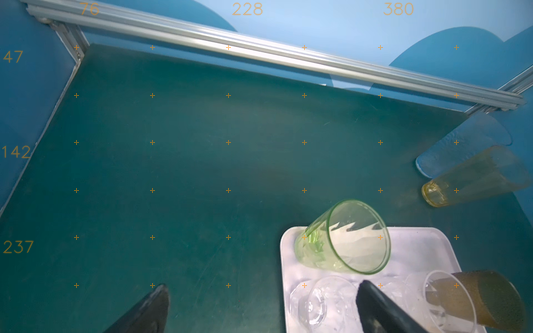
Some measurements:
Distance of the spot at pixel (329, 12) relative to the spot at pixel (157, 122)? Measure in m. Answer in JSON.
{"value_m": 0.429}

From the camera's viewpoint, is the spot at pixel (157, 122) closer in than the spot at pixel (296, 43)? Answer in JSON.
{"value": true}

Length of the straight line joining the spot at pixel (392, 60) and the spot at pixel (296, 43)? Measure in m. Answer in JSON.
{"value_m": 0.267}

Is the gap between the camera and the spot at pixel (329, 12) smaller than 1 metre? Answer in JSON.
{"value": true}

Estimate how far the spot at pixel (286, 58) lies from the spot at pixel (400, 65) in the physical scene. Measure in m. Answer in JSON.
{"value_m": 0.333}

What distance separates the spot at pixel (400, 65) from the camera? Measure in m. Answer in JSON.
{"value_m": 0.510}

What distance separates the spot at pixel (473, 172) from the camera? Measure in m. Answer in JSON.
{"value_m": 0.361}

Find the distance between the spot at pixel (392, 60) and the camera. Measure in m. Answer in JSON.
{"value_m": 0.496}

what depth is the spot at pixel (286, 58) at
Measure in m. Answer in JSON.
{"value_m": 0.438}

